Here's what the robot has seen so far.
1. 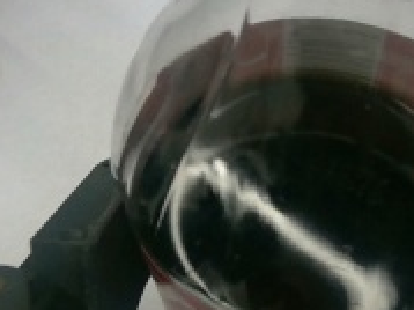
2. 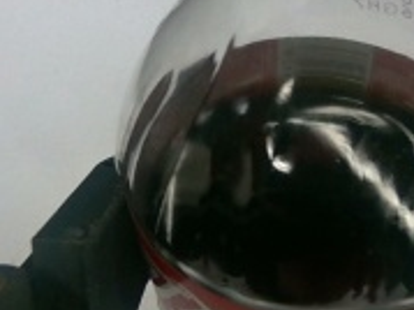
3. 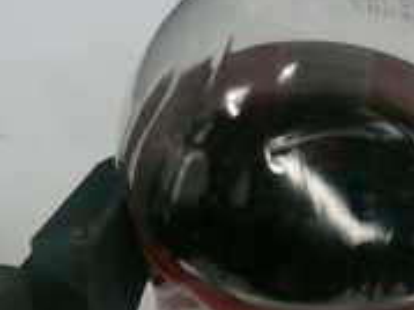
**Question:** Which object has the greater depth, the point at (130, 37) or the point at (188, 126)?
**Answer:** It would be the point at (130, 37).

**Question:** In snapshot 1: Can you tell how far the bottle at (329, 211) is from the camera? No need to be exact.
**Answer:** It's 64 mm away.

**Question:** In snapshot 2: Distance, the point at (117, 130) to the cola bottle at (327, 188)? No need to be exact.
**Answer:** My estimate is 214 mm.

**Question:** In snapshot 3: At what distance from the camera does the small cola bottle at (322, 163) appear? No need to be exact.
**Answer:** Depth: 64 mm.

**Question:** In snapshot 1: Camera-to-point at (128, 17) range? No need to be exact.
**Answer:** Somewhere near 250 mm.

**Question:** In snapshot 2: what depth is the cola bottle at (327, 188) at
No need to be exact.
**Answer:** Its depth is about 61 mm.

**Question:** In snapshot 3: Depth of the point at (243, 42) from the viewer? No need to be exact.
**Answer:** 67 mm.

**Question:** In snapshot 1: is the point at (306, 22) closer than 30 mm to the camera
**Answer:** No.

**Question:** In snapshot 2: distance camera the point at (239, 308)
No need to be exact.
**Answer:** Approximately 66 mm.

